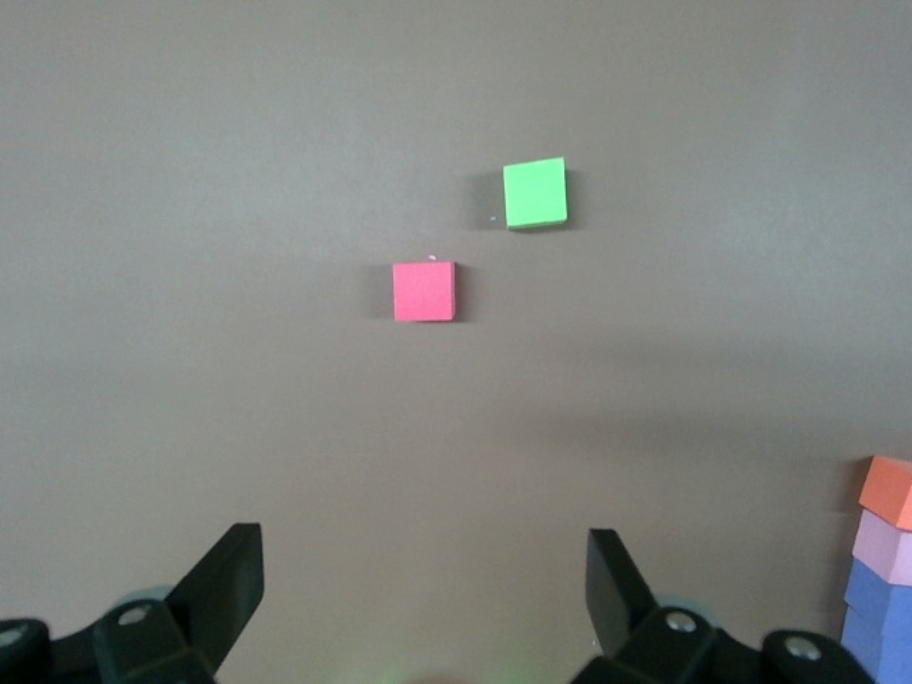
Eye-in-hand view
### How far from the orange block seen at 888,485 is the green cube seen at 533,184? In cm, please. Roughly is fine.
51 centimeters

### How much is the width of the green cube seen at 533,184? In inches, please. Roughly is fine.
2 inches

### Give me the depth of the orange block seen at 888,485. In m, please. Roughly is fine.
0.60 meters

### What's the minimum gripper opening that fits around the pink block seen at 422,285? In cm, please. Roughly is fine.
6 centimeters

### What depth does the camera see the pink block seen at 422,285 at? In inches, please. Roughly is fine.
22 inches

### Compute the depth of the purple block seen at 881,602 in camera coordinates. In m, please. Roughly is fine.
0.60 meters

